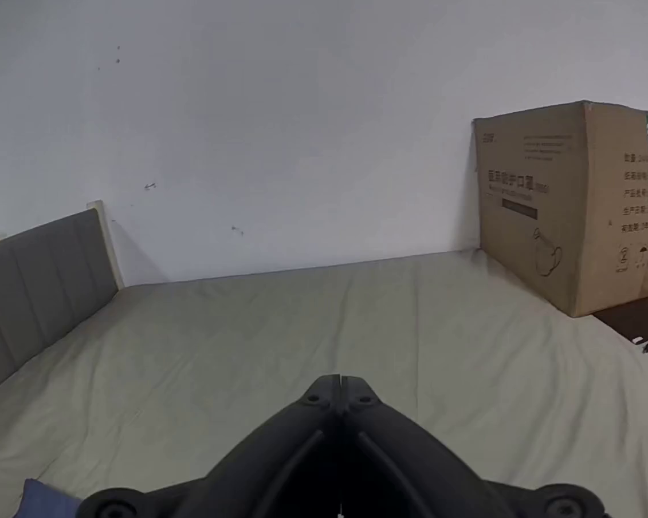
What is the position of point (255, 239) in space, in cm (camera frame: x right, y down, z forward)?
(-25.9, -7.2, 121.1)

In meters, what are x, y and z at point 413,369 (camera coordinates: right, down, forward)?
(0.166, 0.208, 0.574)

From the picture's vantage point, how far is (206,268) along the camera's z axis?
125.0cm

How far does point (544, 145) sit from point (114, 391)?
1.153 m

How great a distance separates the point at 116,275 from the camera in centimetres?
122.9

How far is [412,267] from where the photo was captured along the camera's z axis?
42.49 inches

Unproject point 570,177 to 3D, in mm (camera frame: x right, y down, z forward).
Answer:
(553, -179, 580)

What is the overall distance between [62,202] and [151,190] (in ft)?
1.690

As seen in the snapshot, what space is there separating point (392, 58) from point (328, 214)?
0.618 metres

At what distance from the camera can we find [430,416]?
45.3 cm

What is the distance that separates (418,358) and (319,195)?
0.729 meters

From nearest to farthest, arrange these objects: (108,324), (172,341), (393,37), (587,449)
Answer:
(587,449) < (172,341) < (108,324) < (393,37)

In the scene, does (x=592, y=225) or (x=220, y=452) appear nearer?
(x=220, y=452)

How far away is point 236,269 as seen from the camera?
124.8 cm

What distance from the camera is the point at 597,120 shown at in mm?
478

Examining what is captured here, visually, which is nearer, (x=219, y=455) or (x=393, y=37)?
(x=219, y=455)

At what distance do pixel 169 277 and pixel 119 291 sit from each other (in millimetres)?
239

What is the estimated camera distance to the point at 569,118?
1.756ft

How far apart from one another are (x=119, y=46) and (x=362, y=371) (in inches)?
56.95

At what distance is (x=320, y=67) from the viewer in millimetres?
1011

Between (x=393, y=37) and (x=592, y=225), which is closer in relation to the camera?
(x=592, y=225)

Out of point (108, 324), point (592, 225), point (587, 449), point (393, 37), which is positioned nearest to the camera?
point (587, 449)

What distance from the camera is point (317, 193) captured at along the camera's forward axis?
1.157 meters
